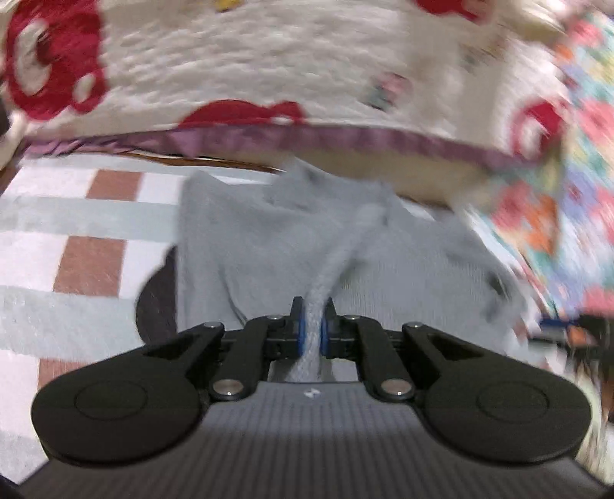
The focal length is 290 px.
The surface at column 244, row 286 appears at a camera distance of 0.23m.
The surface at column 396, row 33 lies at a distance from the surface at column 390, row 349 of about 0.47m.
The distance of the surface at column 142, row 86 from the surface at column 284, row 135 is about 0.23m.
